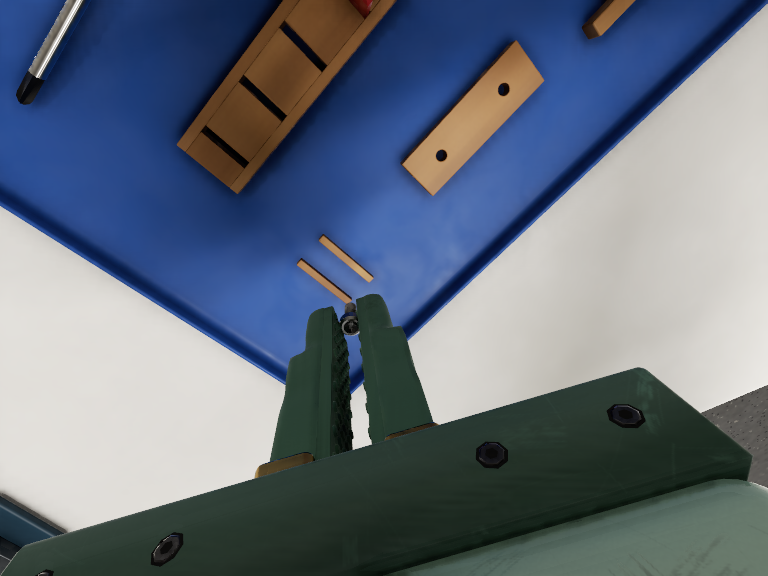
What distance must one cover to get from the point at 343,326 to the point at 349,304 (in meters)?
0.015

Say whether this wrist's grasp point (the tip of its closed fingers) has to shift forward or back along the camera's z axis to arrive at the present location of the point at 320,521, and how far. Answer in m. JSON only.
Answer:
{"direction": "back", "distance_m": 0.098}

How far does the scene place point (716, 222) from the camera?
250 millimetres

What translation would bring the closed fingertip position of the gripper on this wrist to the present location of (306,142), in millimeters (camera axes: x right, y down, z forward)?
(-27, -90, 45)

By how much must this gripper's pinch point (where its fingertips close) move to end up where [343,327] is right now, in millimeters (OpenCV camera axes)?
(-3, 1, -6)

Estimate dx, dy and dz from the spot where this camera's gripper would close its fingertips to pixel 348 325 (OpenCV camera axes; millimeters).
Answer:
(-1, 1, -3)

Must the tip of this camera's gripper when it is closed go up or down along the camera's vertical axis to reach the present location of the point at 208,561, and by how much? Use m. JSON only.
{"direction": "down", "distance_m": 0.024}

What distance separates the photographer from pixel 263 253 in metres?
0.218

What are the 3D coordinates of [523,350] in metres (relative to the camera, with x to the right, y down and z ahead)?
(0.102, 0.046, 0.274)

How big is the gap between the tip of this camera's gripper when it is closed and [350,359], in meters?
0.109

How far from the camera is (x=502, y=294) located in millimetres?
252

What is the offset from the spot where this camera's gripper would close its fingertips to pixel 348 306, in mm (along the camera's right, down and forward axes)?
(-2, -6, 6)

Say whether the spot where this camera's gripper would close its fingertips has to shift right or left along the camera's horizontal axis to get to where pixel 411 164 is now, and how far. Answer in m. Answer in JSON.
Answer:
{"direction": "right", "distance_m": 0.028}

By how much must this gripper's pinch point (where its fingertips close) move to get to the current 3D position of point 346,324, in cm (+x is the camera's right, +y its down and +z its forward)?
(-0.2, 0.1, -0.3)

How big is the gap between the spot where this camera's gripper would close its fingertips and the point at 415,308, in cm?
9.9

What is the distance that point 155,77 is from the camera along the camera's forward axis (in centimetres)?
17.7

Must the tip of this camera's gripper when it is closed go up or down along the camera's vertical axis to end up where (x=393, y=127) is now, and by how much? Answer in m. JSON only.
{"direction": "up", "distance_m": 0.099}

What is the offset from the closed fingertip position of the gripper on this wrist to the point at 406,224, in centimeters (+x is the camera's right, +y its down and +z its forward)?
(2.6, -5.1, 6.9)
